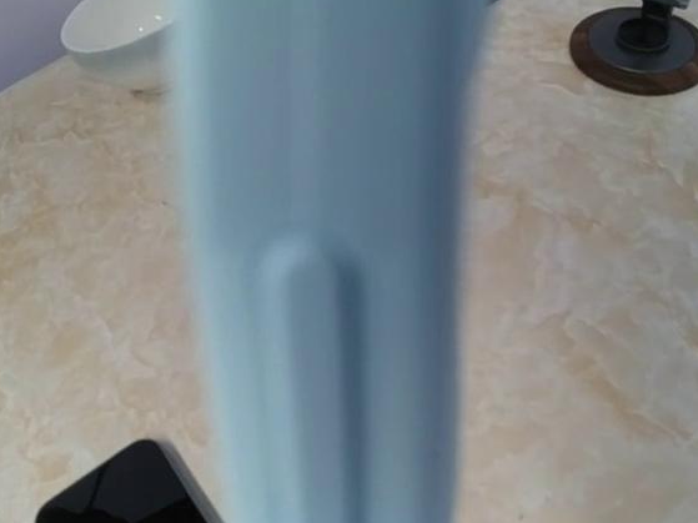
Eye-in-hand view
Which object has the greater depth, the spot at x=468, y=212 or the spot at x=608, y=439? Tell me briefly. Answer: The spot at x=468, y=212, I'd say.
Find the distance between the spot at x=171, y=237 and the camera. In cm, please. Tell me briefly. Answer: Its depth is about 36.5 centimetres.
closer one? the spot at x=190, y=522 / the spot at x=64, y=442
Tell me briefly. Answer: It looks like the spot at x=190, y=522 is nearer.
